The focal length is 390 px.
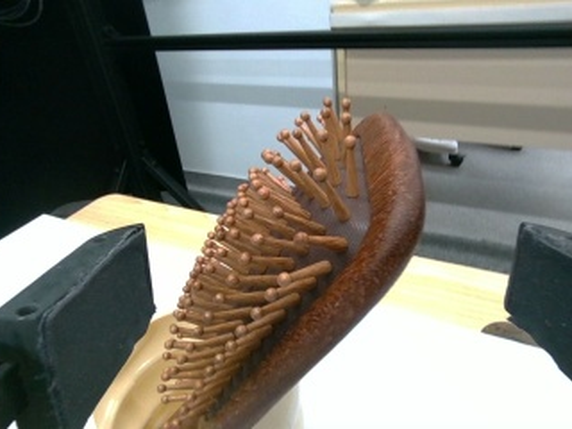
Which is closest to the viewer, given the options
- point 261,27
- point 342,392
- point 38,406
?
point 38,406

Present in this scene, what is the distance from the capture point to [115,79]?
130.2cm

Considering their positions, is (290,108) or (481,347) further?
(290,108)

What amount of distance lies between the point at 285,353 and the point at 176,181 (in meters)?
1.498

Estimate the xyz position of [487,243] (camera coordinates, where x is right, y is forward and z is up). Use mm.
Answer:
(689, 1311, -101)

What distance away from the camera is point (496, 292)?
34.6 cm

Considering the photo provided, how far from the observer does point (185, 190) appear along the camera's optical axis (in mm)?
1500

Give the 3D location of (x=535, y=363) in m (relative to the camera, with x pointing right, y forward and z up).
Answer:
(0.172, 0.263, -0.103)

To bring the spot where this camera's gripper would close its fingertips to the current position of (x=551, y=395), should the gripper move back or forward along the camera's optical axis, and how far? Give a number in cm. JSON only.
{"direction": "forward", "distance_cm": 13.1}

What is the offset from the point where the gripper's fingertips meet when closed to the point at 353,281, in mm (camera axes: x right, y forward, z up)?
(4, -26, -8)

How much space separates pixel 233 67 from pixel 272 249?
1.446 metres

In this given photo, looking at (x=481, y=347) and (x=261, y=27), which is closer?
(x=481, y=347)

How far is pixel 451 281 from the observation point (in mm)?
363

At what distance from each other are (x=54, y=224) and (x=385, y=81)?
106.0 cm

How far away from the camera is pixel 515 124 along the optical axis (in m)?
1.137

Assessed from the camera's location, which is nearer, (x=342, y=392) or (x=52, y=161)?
(x=342, y=392)

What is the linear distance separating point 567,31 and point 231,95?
1.067m

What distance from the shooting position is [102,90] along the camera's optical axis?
1.311 m

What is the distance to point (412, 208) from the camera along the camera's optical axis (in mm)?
86

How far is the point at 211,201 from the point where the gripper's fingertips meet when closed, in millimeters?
1594

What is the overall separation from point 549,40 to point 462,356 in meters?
0.750

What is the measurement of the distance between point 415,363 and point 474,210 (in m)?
1.362

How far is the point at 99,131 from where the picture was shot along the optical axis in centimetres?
141.8

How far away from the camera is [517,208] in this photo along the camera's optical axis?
57.20 inches

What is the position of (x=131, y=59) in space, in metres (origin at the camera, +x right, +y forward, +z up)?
(-0.509, 1.287, 0.511)

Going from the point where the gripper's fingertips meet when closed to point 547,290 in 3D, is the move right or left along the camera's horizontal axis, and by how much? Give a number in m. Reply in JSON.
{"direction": "right", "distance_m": 0.044}

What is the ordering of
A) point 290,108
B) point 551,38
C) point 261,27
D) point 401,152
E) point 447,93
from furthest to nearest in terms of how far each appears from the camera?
point 290,108 → point 261,27 → point 447,93 → point 551,38 → point 401,152
